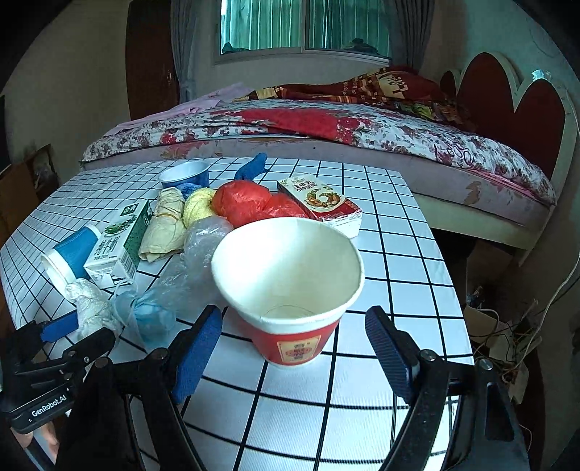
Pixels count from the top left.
What's the range from the camera to point [208, 103]?
Answer:
0.878 metres.
Say the depth of point [371, 91].
Answer:
0.994 metres.
Is the distance from the camera to point [299, 391] smaller than the distance from the camera to point [313, 157]? (Y/N)
Answer:
Y.
Estimate the depth separation of point [125, 111] relative to point [160, 82].
Answer:
0.232 metres.
Distance of point [371, 91] relative to point [125, 111]?
Answer:
2.644 metres.
